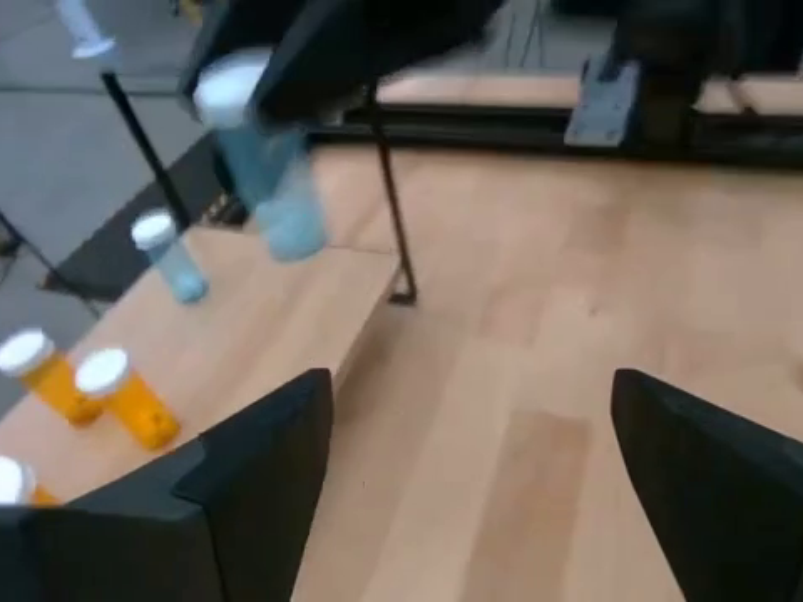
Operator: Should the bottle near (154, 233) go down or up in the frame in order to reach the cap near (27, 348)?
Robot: Down.
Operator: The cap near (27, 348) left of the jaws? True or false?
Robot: True.
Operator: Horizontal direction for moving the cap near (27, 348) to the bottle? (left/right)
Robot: Right.
